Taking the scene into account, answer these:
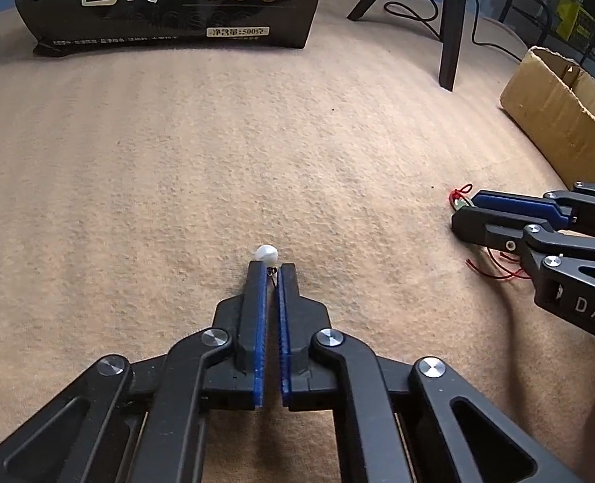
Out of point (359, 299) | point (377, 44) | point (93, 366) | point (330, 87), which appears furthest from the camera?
point (377, 44)

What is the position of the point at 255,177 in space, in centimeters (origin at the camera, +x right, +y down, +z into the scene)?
(-1.9, -3.0, 14.9)

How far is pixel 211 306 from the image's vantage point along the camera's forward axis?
0.380 ft

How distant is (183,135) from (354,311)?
11.7 cm

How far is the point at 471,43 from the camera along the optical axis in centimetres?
33.3

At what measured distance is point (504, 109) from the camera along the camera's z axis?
0.242 meters

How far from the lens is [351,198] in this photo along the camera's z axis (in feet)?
0.503

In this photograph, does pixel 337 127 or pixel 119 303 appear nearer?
pixel 119 303

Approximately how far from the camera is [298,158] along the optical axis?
0.160m

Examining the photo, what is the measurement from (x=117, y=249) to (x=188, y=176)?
0.154 feet

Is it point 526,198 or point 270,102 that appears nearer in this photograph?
point 526,198

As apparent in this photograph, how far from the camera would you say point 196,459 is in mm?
50

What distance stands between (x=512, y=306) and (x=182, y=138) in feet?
0.616

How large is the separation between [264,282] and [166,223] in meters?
0.051

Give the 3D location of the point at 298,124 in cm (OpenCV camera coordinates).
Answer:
(0.1, -6.4, 17.4)

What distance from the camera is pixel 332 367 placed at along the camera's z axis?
7.7cm

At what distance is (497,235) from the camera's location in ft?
0.436
